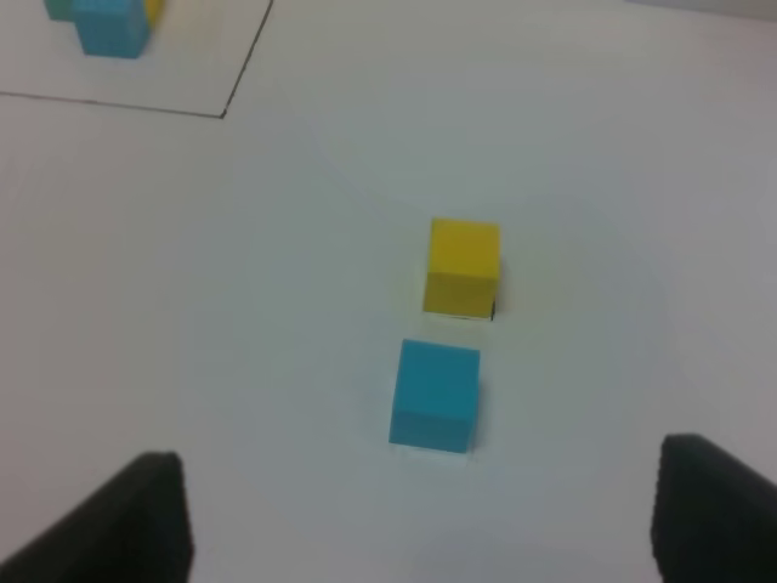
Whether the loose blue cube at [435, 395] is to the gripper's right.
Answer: yes
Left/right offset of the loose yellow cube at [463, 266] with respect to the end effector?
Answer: right 4.7 cm
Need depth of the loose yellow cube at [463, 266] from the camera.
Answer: 41.3 cm
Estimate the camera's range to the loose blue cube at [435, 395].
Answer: 36.4 cm
